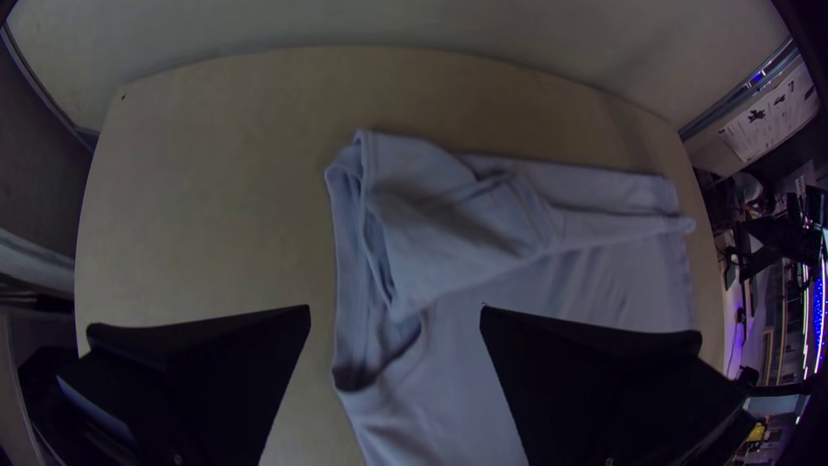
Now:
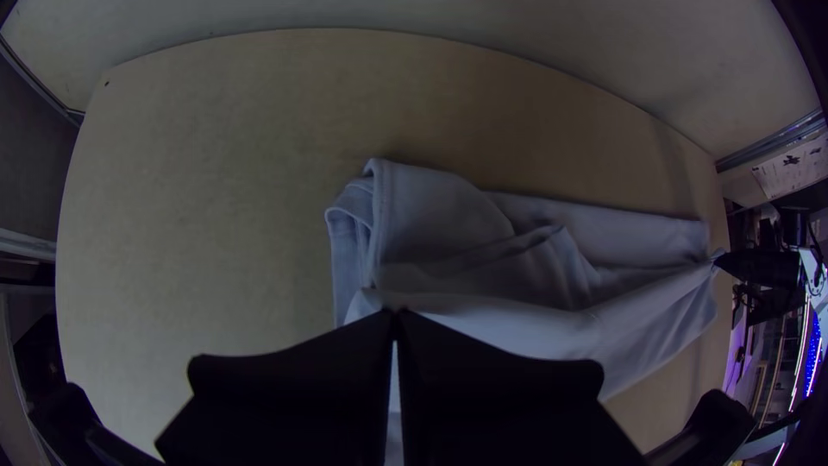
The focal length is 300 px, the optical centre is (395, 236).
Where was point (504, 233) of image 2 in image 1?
[467, 180]
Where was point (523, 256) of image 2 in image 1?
[486, 196]
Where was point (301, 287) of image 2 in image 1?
[312, 238]
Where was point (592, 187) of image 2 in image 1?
[547, 149]
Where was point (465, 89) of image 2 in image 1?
[428, 83]
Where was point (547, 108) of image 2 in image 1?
[499, 92]
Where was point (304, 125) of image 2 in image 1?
[304, 119]
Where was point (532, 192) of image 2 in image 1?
[493, 155]
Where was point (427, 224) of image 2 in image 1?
[408, 177]
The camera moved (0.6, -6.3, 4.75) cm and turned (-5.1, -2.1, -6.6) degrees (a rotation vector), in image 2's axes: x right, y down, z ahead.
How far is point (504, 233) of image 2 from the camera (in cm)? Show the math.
Same point in image 1: (467, 180)
Lens distortion: small
Without the rotation = (467, 180) rotated by (5.1, 2.1, 6.6) degrees = (488, 161)
Parallax in y = 161 − 233 = -72 px
Pixels from centre = 161 − 236 = -75 px
Depth = (focal length × move down − pixels from centre × move ahead) ÷ parallax = (300 × (-6.3) − (-75) × 4.75) ÷ (-72) = (-1890 − (-356.25)) ÷ (-72) = -1533.75 ÷ (-72) = 21.3 cm
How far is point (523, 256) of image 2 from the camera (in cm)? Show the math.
Same point in image 1: (486, 196)
Lens distortion: too large to triangulate
Estimated depth ≈ 20.9 cm
